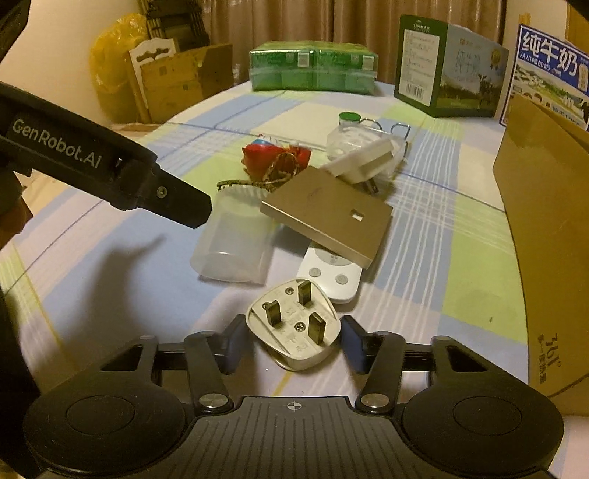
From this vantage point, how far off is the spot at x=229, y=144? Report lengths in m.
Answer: 0.346
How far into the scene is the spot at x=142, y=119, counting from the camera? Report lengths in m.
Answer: 1.168
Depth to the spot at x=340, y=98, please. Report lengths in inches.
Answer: 18.9
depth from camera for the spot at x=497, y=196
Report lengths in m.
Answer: 0.270
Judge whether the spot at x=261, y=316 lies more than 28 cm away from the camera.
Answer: no
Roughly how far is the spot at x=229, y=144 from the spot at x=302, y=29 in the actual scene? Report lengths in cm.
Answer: 142.2
